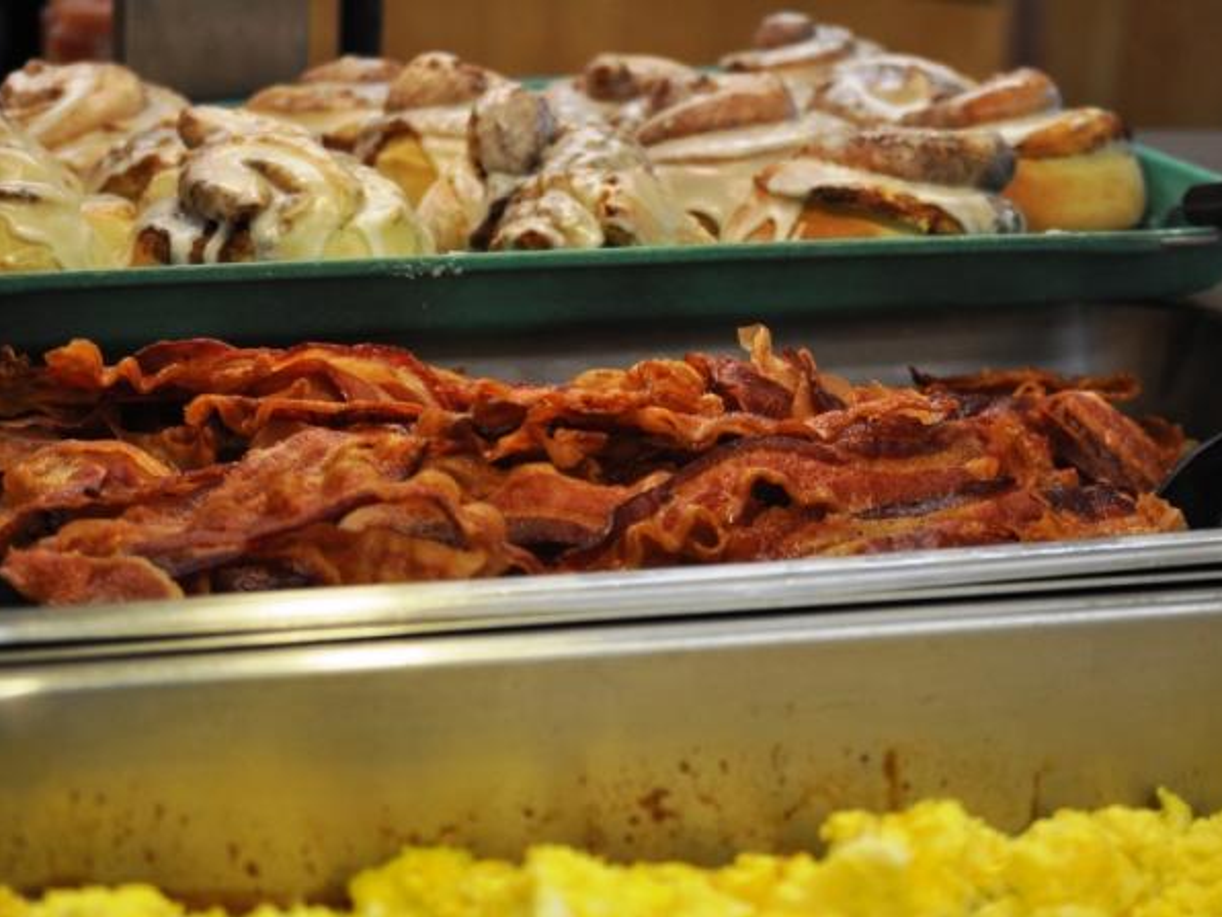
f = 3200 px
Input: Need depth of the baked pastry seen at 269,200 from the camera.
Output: I'd estimate 122 cm.
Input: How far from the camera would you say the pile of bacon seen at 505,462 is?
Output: Close to 109 cm.
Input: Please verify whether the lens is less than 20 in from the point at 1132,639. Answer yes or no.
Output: No
